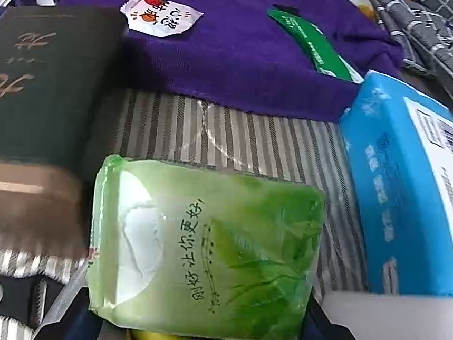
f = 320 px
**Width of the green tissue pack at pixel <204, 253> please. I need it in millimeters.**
68 millimeters

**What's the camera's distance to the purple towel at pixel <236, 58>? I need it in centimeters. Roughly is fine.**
18 centimeters

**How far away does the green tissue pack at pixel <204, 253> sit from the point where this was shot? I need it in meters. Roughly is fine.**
0.09 meters

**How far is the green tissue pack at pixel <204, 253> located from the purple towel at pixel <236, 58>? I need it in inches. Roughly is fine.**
6 inches

